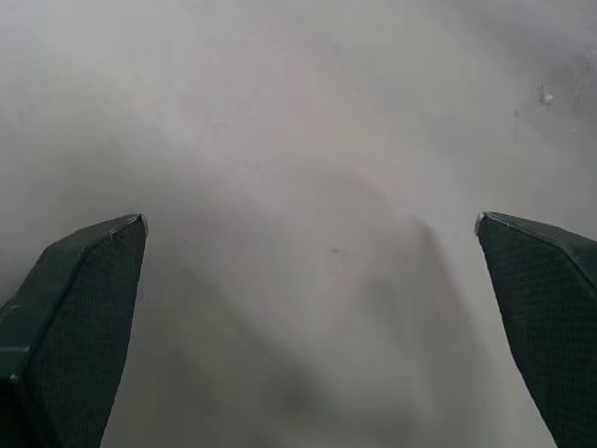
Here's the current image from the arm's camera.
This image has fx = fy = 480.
What's the depth of the spot at <369, 228> in this frame? Answer in a sentence.
=> The camera is separated from the spot at <369, 228> by 122mm.
How do the spot at <342, 266> and the spot at <305, 44> compare, which is closer to the camera? Answer in a sentence.
=> For the spot at <342, 266> versus the spot at <305, 44>, closer to the camera is the spot at <342, 266>.
Pick the nearer of the spot at <99, 226> and the spot at <392, 192>. Answer in a sentence.
=> The spot at <99, 226> and the spot at <392, 192> differ in depth, and the closer of them is the spot at <99, 226>.
The spot at <275, 37> and the spot at <209, 444>: which of them is farther from the lens? Answer in a sentence.
=> Between the spot at <275, 37> and the spot at <209, 444>, the one lying at greater depth is the spot at <275, 37>.
